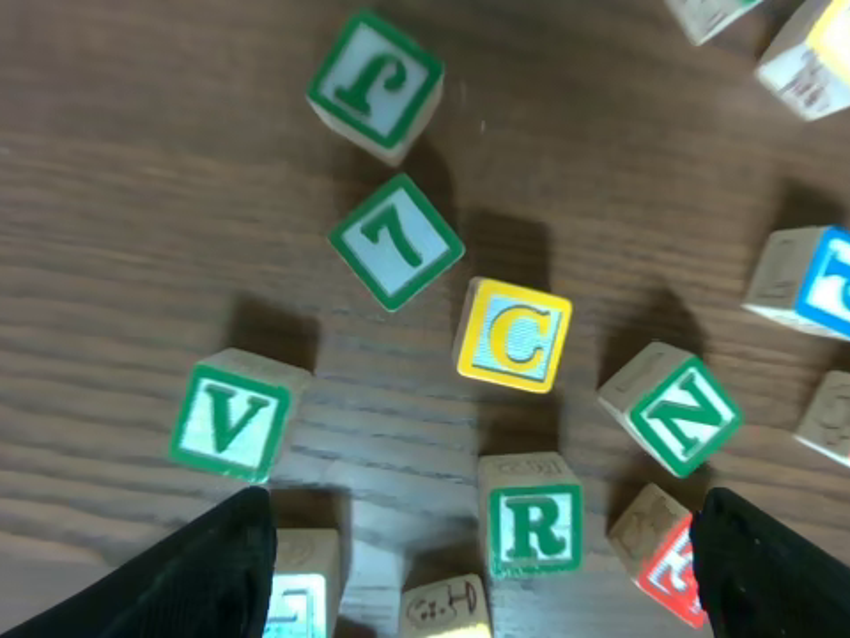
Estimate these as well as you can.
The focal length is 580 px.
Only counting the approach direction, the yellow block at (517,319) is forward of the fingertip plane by 8 cm.
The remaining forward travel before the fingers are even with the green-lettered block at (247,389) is 7 cm.
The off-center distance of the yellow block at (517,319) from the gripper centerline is 1 cm right.
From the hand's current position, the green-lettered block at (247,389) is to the left.
